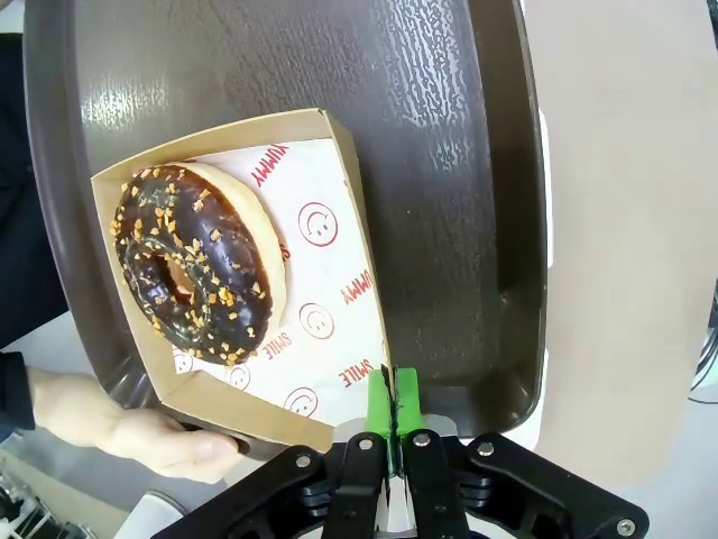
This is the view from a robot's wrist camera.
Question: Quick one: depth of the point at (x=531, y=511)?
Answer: Close to 8.0 centimeters.

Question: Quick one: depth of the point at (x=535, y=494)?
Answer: Close to 7.9 centimeters.

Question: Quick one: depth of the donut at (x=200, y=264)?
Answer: Close to 13.9 centimeters.

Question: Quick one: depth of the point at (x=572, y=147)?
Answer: Close to 35.4 centimeters.

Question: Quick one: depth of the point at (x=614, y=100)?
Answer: Close to 32.6 centimeters.

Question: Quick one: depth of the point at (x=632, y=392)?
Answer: Close to 43.6 centimeters.

